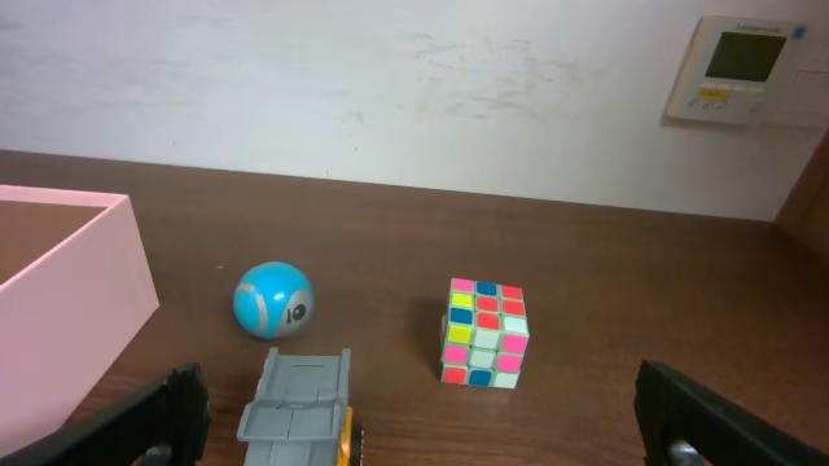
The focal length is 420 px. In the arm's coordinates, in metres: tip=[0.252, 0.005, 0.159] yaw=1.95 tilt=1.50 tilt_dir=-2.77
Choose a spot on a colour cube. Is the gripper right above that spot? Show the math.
Colour cube: pixel (485, 334)
Going straight down, the gripper lands: below the image
Error right in the image ≈ 0.060 m
Error up in the image ≈ 0.150 m
Image right, in the arm's axes = (cos(yaw), sin(yaw)) = (cos(1.95), sin(1.95)) = (-0.370, 0.929)
Image up, in the arm's axes = (-sin(yaw), cos(yaw)) = (-0.929, -0.370)
Move = error right × image right + error up × image up = 0.060 × (-0.370, 0.929) + 0.150 × (-0.929, -0.370) = (-0.162, 0.000) m
Goal = tip + move = (0.252, 0.005) + (-0.162, 0.000) = (0.090, 0.005) m
Distance to move = √((-0.162)² + 0.000²) = 0.162 m
Lined up (within 0.02 m)? 0.162 ≥ 0.02, so no
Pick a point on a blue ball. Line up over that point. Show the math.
Blue ball: pixel (275, 290)
Going straight down, the gripper lands: below the image
Error right in the image ≈ -0.090 m
Error up in the image ≈ 0.181 m
Image right, in the arm's axes = (cos(yaw), sin(yaw)) = (cos(1.95), sin(1.95)) = (-0.370, 0.929)
Image up, in the arm's axes = (-sin(yaw), cos(yaw)) = (-0.929, -0.370)
Move = error right × image right + error up × image up = -0.090 × (-0.370, 0.929) + 0.181 × (-0.929, -0.370) = (-0.135, -0.151) m
Goal = tip + move = (0.252, 0.005) + (-0.135, -0.151) = (0.117, -0.146) m
Distance to move = √((-0.135)² + (-0.151)²) = 0.203 m
Lined up before the move (within 0.02 m)? 0.203 ≥ 0.02, so no
